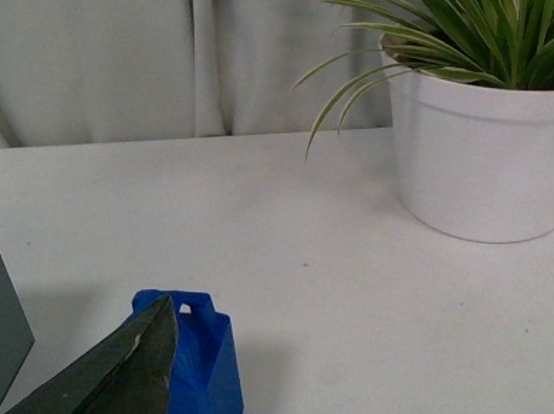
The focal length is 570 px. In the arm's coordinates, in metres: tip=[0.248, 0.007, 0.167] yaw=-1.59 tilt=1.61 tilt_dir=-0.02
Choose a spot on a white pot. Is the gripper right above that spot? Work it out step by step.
White pot: pixel (496, 152)
Spot straight below the gripper: below the image
Offset right in the image ≈ 0.086 m
Offset up in the image ≈ 0.267 m
Image right, in the arm's axes = (cos(yaw), sin(yaw)) = (cos(-1.59), sin(-1.59)) = (-0.019, -1.000)
Image up, in the arm's axes = (-sin(yaw), cos(yaw)) = (1.000, -0.019)
Move = offset right × image right + offset up × image up = 0.086 × (-0.019, -1.000) + 0.267 × (1.000, -0.019) = (0.265, -0.091) m
New position = tip + move = (0.248, 0.007) + (0.265, -0.091) = (0.513, -0.084) m
Length of the move = √(0.265² + (-0.091)²) = 0.280 m
Lined up (within 0.02 m)? 0.280 ≥ 0.02, so no
